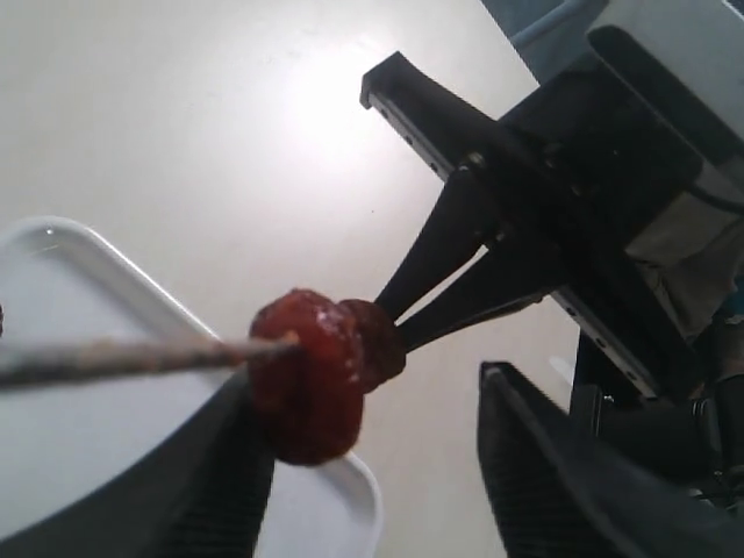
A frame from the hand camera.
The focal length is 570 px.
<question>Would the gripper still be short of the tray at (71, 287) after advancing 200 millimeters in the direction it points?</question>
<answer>No.</answer>
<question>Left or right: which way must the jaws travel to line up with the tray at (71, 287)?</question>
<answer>Left, that's it.</answer>
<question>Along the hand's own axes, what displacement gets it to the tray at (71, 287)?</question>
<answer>Go 145 millimeters left, 41 millimeters down and 152 millimeters forward.</answer>
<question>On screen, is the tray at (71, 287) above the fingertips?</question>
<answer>Yes.</answer>
